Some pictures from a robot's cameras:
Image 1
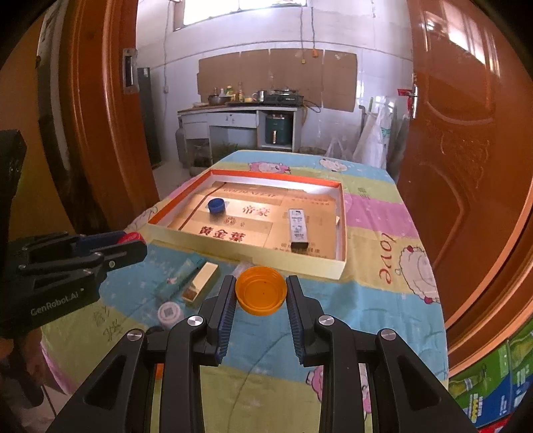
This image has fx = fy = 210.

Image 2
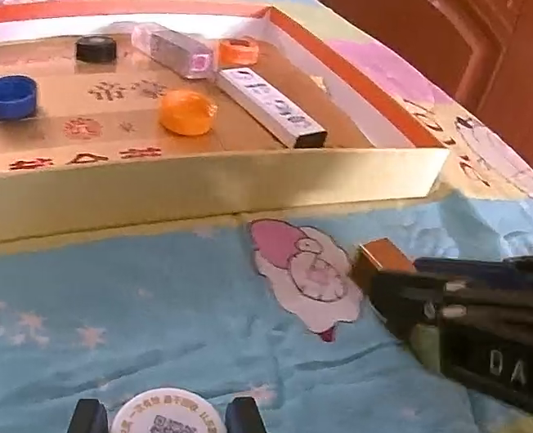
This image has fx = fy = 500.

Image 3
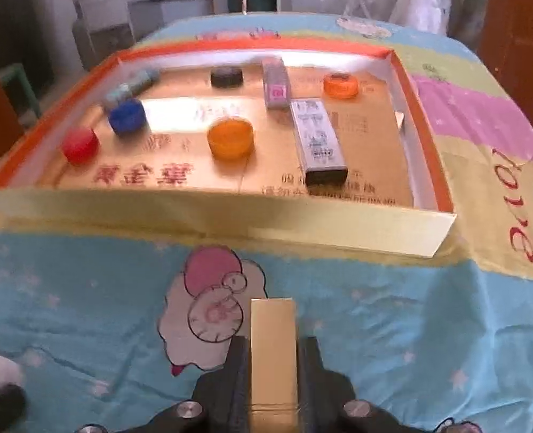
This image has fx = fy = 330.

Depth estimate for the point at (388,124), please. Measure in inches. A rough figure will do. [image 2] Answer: 12 inches.
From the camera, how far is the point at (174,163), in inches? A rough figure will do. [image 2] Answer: 8 inches.
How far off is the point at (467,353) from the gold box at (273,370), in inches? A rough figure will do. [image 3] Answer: 3 inches.
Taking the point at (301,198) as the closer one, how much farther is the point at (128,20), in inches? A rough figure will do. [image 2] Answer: 5 inches.
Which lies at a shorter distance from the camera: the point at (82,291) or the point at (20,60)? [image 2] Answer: The point at (82,291).
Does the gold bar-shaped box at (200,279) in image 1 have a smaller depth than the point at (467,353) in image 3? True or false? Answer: False.
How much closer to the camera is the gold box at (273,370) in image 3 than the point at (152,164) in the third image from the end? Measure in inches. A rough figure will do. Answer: 96 inches.
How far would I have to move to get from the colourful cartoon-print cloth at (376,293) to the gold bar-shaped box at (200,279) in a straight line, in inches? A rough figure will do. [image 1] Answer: 9 inches.
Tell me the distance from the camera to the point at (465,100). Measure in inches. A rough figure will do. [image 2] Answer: 29 inches.
